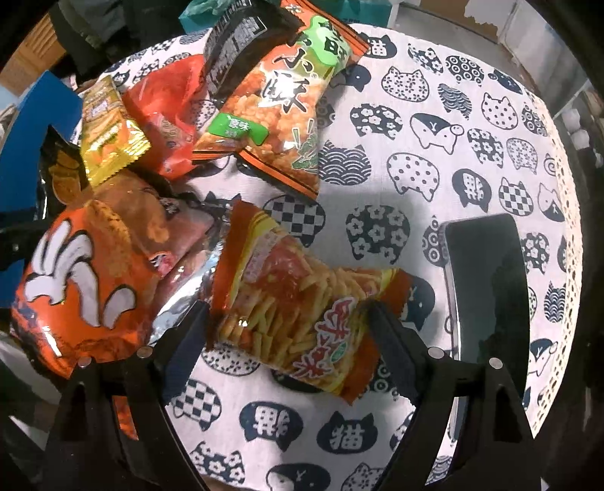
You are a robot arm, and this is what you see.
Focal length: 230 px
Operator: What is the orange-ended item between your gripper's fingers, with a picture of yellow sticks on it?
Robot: A snack packet
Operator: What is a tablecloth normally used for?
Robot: It covers a table to protect or decorate its surface.
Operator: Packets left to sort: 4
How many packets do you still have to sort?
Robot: 4 packets
Operator: In this picture, how far from the camera is the cat-print cloth @ column 434, row 113? I need it in cm. Digits only.
Robot: 14.3
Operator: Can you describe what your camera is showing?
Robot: Your black gripper is reaching over a table with a cat-patterned cloth, where several colourful snack packets lie near a dark smartphone-like object.
